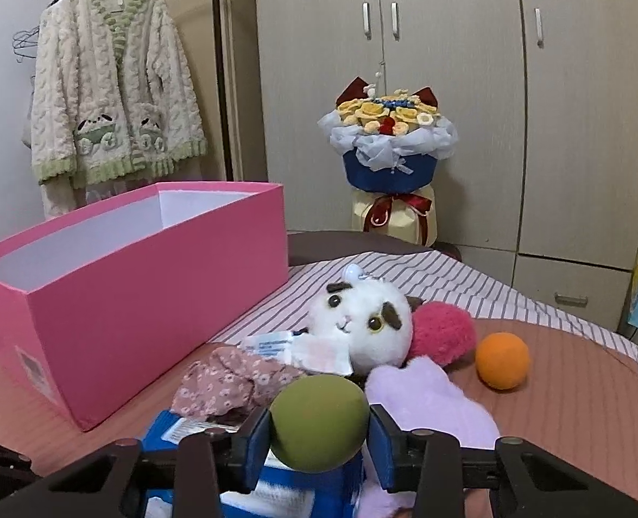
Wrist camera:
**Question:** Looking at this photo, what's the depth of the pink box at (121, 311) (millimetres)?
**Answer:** Around 252 mm.

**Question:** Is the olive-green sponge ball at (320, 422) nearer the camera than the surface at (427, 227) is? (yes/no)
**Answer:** Yes

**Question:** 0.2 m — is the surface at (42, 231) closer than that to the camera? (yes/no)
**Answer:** No

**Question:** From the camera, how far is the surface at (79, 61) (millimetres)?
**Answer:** Depth: 885 mm.

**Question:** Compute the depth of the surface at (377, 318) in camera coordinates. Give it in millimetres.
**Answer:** About 250 mm from the camera.

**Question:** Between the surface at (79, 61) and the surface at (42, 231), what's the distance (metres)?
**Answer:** approx 0.832 m

